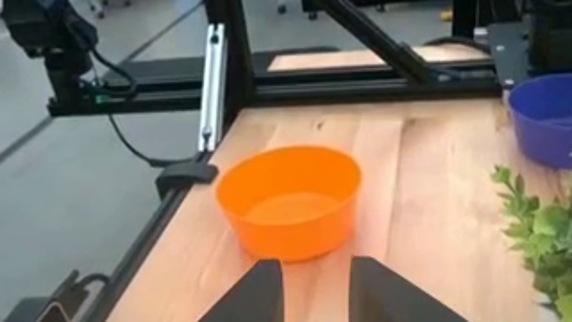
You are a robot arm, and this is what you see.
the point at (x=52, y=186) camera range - 240.6cm.
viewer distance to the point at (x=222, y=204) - 45.8cm.
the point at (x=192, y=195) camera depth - 56.1cm.
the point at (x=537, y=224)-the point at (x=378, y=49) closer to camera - The point at (x=537, y=224).
